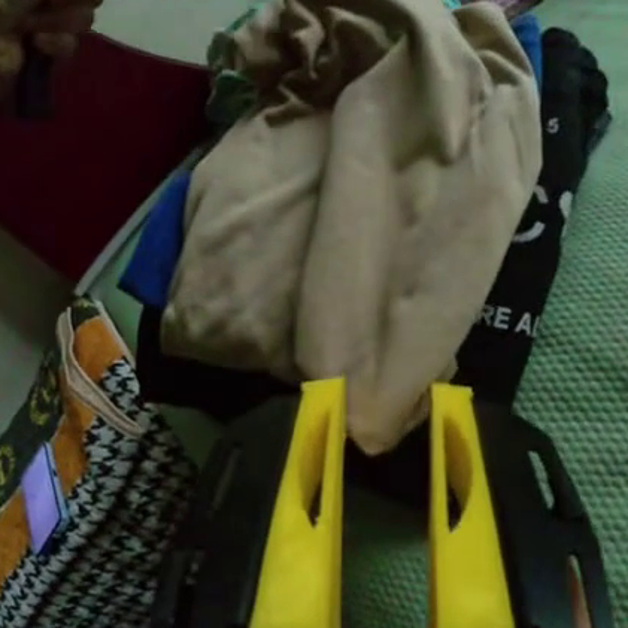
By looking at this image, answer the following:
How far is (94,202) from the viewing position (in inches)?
29.19

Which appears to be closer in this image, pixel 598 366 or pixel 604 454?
pixel 604 454

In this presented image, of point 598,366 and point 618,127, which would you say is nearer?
point 598,366

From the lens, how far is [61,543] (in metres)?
0.473

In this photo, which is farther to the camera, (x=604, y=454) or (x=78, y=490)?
(x=78, y=490)

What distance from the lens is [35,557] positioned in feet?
1.558

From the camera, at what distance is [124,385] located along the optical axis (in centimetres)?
55.0

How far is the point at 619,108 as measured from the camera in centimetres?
36.1

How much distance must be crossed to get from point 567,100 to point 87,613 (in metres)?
0.854

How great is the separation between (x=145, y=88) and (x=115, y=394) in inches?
22.49

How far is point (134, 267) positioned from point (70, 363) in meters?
0.394

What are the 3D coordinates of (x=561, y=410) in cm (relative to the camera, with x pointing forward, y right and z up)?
(22.9, 15.8, -5.8)

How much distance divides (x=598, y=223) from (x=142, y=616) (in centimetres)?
80.4

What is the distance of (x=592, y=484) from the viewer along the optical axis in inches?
7.76

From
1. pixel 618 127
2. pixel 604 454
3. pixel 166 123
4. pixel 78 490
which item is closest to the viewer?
pixel 604 454

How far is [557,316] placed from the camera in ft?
0.864

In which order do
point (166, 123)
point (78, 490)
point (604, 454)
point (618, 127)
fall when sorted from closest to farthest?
1. point (604, 454)
2. point (618, 127)
3. point (78, 490)
4. point (166, 123)

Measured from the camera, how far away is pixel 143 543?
53.2 cm

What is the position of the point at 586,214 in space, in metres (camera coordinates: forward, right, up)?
(0.295, 0.219, 0.093)

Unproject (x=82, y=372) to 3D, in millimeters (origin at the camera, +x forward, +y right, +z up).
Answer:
(567, -340, -70)

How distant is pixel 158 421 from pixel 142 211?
45.8cm

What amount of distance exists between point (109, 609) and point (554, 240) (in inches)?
29.51

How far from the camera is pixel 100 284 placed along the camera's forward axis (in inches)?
30.73
